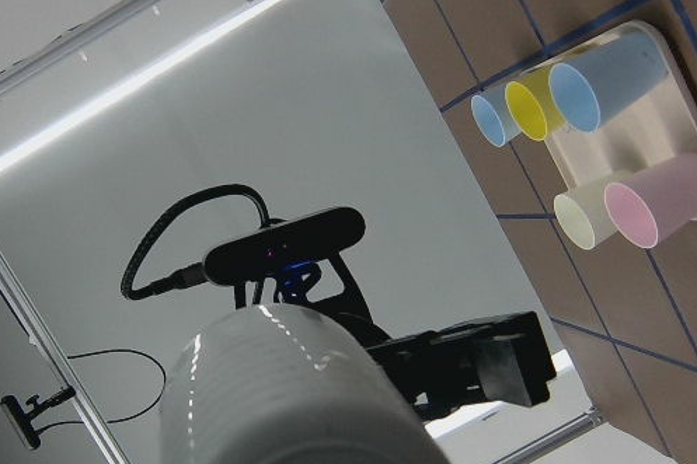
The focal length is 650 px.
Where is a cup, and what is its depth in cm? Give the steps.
Location: (652, 202)
Edges: (648, 169), (674, 231)
Span in pixels = √((674 − 648)² + (231 − 169)²) = 67 px
Real span ≈ 6.6 cm
Distance from the camera = focal length × real span / span in pixels = 650 × 6.6 / 67 = 64.0 cm
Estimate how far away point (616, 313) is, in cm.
101.3
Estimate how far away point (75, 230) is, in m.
2.541
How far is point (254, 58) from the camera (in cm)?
247.0
